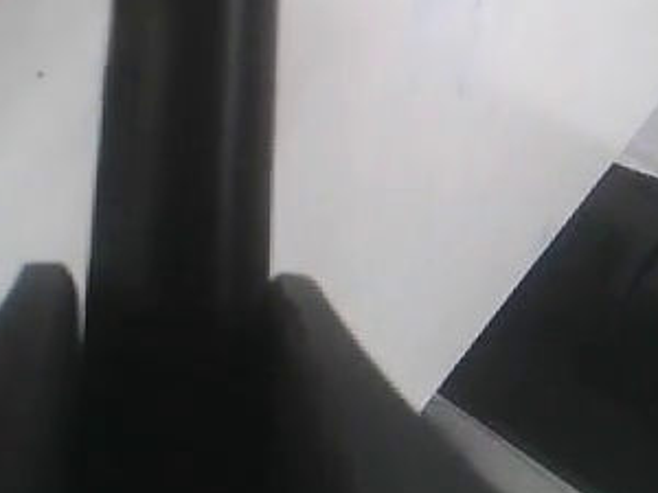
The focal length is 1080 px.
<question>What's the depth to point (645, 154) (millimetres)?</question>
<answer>Point (645, 154) sits about 684 mm away.</answer>
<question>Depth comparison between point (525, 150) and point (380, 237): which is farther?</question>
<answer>My answer is point (525, 150).</answer>
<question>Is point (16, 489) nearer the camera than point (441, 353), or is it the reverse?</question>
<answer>Point (16, 489) is closest.</answer>
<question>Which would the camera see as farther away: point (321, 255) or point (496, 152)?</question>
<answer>Point (496, 152) is the more distant one.</answer>
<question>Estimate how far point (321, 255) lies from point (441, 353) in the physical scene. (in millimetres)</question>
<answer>Estimated: 162 mm.</answer>
